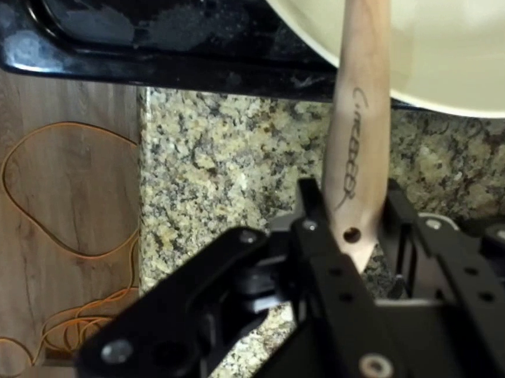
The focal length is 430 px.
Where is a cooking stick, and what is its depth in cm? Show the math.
Location: (356, 153)
Edge pixels: (332, 111), (390, 115)
Span in pixels = sqrt((390 - 332)^2 + (115 - 111)^2) = 58 px
Physical span ≈ 2.0 cm
Depth = focal length * physical span / span in pixels = 430 * 2.0 / 58 = 14.8 cm
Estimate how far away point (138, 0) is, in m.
0.23
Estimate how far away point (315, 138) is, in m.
0.33
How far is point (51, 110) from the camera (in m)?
1.20
